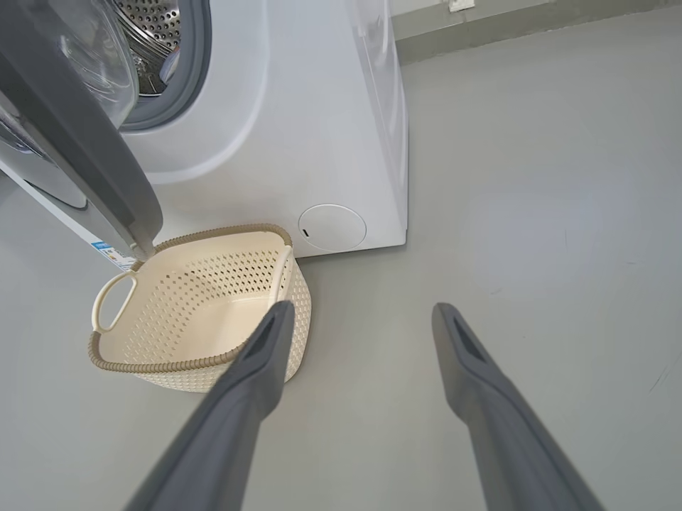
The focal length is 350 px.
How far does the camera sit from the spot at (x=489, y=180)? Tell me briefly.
Depth: 24 in.
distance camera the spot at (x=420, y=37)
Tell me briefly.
About 37 in from the camera.
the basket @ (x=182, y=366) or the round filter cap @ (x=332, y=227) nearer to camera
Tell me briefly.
Going with the basket.
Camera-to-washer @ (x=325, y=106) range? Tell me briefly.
15 in or so.
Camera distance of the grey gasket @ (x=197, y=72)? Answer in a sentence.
It's 16 in away.
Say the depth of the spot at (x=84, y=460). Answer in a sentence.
I'd estimate 20 in.
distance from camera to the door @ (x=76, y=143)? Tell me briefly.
Roughly 7 in from the viewpoint.
